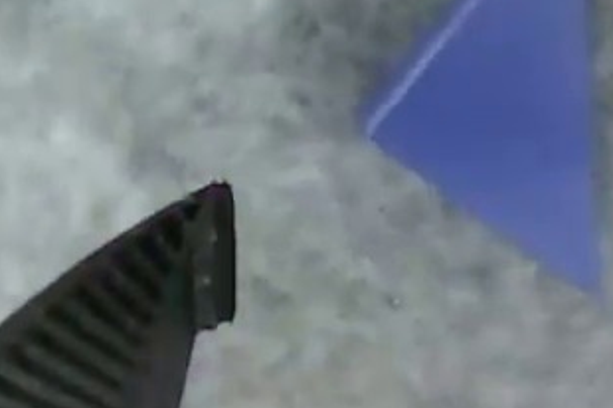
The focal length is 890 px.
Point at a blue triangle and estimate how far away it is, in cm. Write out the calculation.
Position in the image: (485, 111)
Edges: (386, 85), (590, 76)
Size in the image = sqrt((590 - 386)^2 + (85 - 76)^2) = 204 px
True size: about 3.0 cm
Depth = focal length * true size / size in the image = 890 * 3.0 / 204 = 13.1 cm
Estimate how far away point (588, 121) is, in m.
0.133
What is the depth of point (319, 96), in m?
0.140
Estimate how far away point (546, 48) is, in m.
0.129
